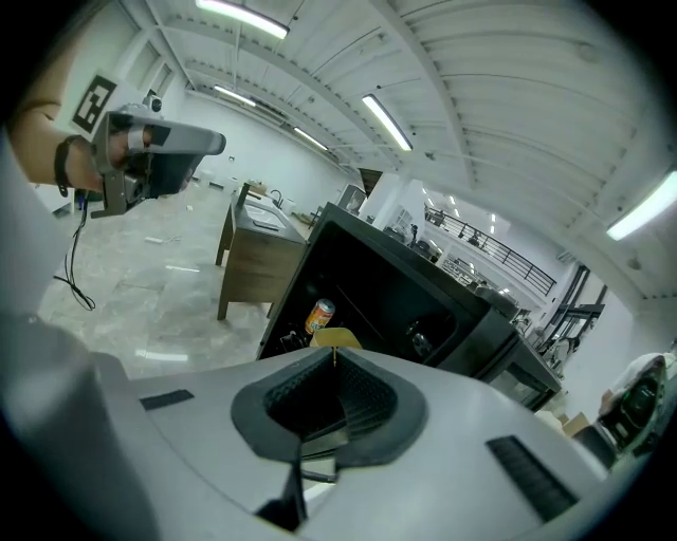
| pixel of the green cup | Green cup not visible |
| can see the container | Yes |
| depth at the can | 46.3 centimeters |
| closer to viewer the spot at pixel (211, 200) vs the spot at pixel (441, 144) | The spot at pixel (441, 144) |
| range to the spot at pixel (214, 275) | 133.8 centimeters |
